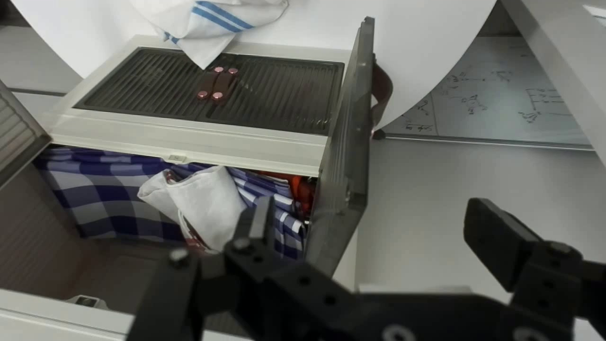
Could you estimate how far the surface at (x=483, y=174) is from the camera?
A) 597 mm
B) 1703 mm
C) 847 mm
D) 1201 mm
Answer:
C
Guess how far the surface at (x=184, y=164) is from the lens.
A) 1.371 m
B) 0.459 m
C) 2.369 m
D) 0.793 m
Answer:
B
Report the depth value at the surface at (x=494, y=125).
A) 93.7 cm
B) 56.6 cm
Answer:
A
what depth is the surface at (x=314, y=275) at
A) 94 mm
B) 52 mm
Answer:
A
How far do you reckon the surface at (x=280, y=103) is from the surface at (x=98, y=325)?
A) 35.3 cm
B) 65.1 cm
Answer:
A
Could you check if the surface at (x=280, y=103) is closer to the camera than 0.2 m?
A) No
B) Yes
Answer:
A
